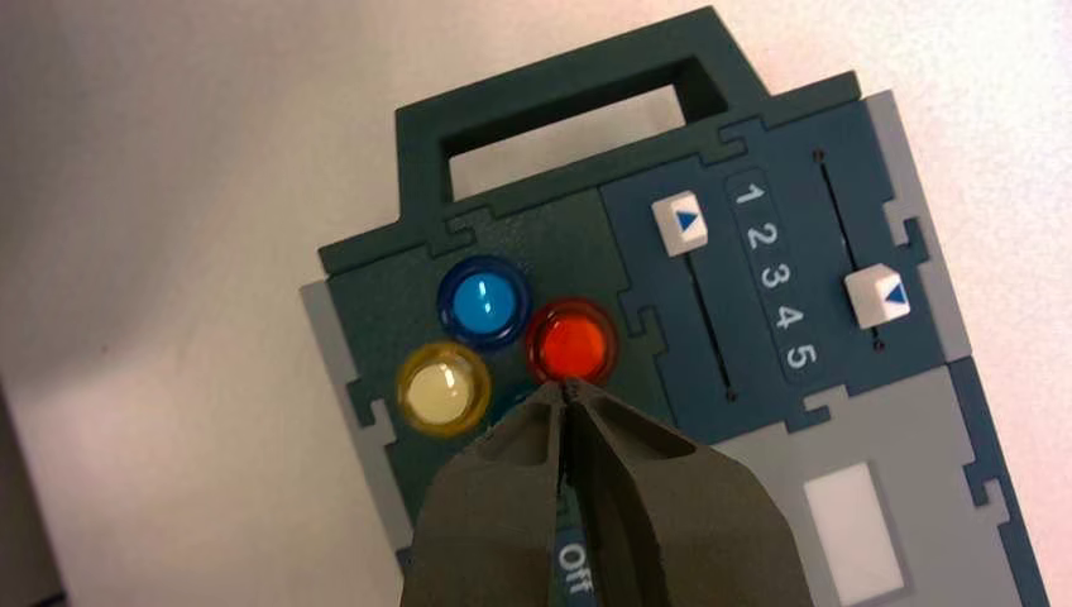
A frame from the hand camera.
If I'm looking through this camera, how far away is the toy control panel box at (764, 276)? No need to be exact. approximately 188 millimetres
